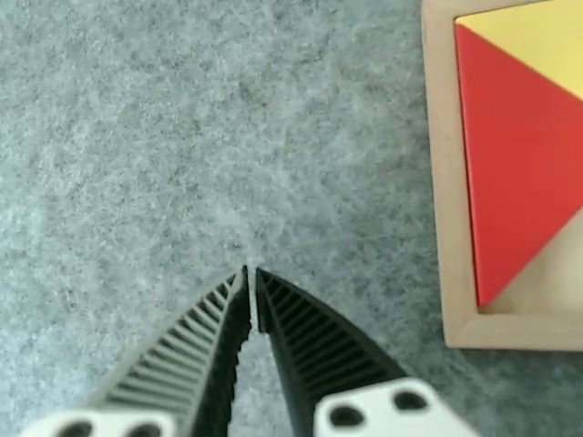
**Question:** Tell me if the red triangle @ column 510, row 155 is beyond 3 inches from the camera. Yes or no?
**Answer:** Yes

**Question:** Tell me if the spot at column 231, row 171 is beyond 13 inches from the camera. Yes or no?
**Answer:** No

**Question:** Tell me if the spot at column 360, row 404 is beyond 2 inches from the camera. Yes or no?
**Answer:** Yes

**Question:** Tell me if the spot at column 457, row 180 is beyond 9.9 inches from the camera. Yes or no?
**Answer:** No

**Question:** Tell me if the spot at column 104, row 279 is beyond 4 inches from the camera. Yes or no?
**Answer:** Yes

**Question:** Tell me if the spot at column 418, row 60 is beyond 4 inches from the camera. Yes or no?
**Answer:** Yes

